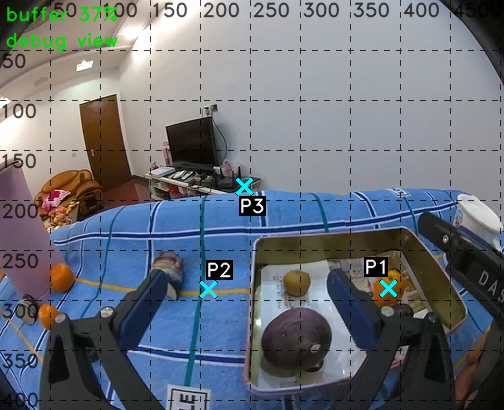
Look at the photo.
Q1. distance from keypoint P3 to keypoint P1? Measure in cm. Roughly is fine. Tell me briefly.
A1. About 132 cm apart.

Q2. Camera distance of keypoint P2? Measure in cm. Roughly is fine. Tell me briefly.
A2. Approximately 20 cm.

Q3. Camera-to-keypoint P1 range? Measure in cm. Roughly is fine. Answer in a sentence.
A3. Keypoint P1 sits about 13 cm away.

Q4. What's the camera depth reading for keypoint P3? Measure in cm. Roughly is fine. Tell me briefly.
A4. Estimated at 141 cm.

